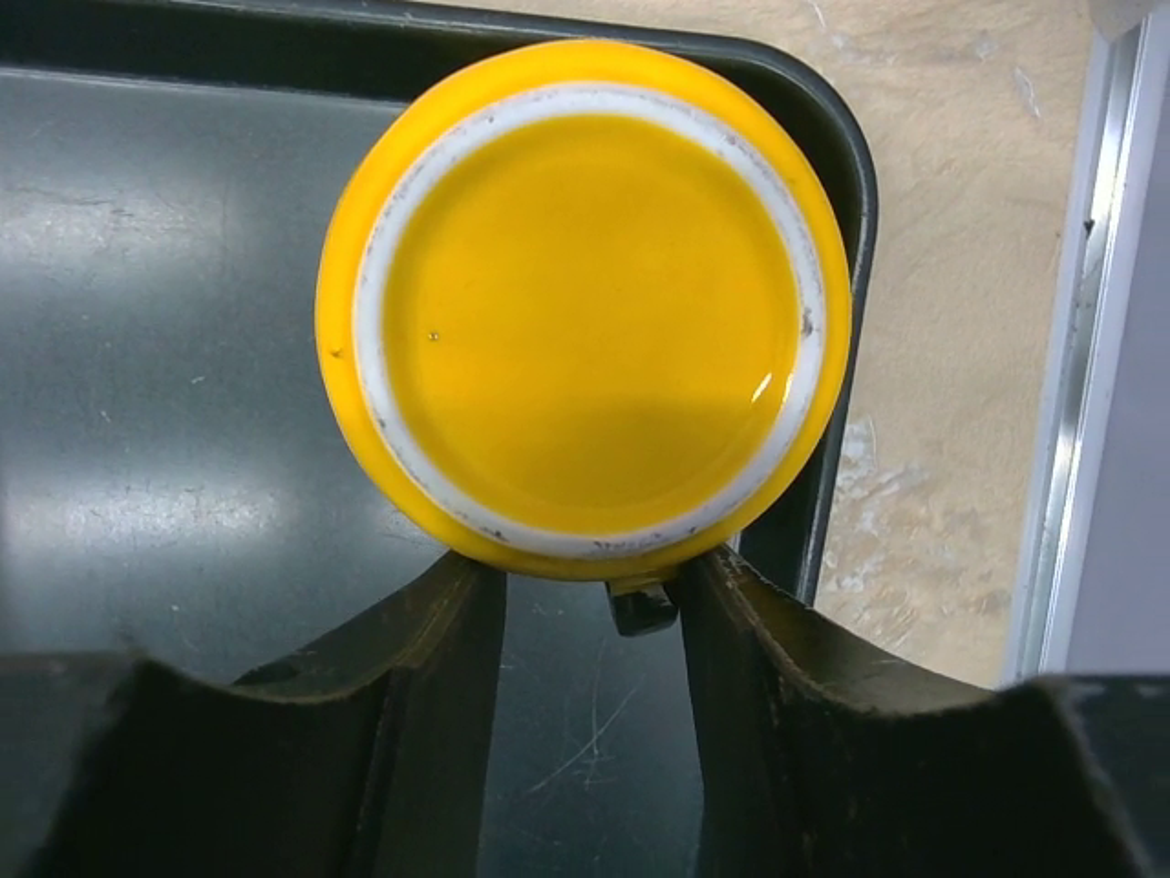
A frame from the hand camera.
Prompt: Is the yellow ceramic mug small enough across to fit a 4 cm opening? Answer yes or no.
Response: No.

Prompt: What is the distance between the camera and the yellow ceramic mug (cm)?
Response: 11 cm.

